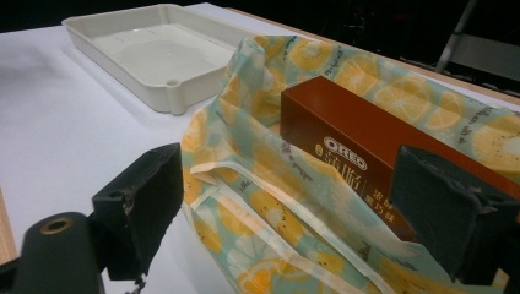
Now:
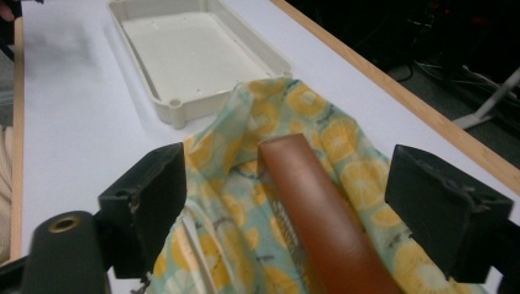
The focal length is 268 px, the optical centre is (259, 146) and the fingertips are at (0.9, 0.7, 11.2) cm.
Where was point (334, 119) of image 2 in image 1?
[344, 61]
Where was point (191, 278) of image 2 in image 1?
[259, 239]
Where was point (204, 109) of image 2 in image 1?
[202, 92]
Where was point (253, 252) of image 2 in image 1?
[314, 195]
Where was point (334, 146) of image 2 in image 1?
[353, 84]
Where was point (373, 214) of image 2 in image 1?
[427, 124]
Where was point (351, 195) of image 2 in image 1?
[394, 114]
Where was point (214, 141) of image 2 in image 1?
[239, 87]
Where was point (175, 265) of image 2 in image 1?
[232, 233]
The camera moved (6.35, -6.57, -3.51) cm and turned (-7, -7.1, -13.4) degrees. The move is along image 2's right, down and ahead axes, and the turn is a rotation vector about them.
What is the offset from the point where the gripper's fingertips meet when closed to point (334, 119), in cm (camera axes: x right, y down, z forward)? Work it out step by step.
Match in image 1: (344, 61)
Lens distortion: small
Without the rotation = (344, 61) rotated by (7, 7.1, 13.4) degrees = (410, 47)
Parallax in x = 410 - 334 = 76 px
Pixels from centre = 410 - 259 = 151 px
Depth = (focal length · move right - pixels from centre · move ahead) / parallax = (268 · 6.35 - 151 · (-3.51)) / 76 = (1701.8 - (-530.01)) / 76 = 2231.81 / 76 = 29.4 cm
Right of the camera = (x - centre x) · depth / focal length = (334 - 259) · 29.4 / 268 = 8.2 cm
Down from the camera = (y - centre y) · depth / focal length = (119 - 146) · 29.4 / 268 = -3.0 cm
Offset = (right, down, depth) - fingertips = (8.2, -3.0, 29.4) - (0.9, 0.7, 11.2) = (7.3, -3.7, 18.2) cm
Would the fingertips close on that exact spot? no
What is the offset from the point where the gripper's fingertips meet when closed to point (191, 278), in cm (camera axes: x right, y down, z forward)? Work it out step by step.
Match in image 1: (259, 239)
Lens distortion: small
Without the rotation = (259, 239) rotated by (7, 7.1, 13.4) degrees = (274, 205)
Parallax in x = 274 - 191 = 83 px
Pixels from centre = 274 - 259 = 15 px
Depth = (focal length · move right - pixels from centre · move ahead) / parallax = (268 · 6.35 - 15 · (-3.51)) / 83 = (1701.8 - (-52.65)) / 83 = 1754.45 / 83 = 21.1 cm
Right of the camera = (x - centre x) · depth / focal length = (191 - 259) · 21.1 / 268 = -5.4 cm
Down from the camera = (y - centre y) · depth / focal length = (278 - 146) · 21.1 / 268 = 10.4 cm
Offset = (right, down, depth) - fingertips = (-5.4, 10.4, 21.1) - (0.9, 0.7, 11.2) = (-6.3, 9.7, 9.9) cm
Would the fingertips close on that exact spot? no
